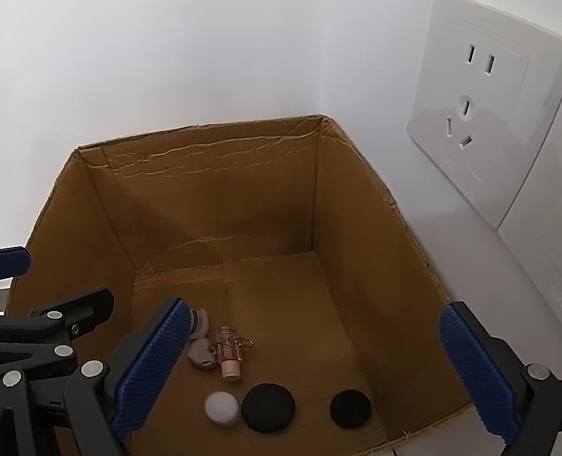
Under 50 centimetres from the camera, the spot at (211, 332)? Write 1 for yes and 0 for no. 1
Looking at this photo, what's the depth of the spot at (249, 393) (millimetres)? 299 millimetres.
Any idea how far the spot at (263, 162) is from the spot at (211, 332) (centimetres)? 20.1 centimetres.
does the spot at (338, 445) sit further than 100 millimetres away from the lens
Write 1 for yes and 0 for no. 1
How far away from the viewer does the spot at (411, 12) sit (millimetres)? 142 millimetres.
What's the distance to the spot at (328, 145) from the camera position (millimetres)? 309 millimetres.
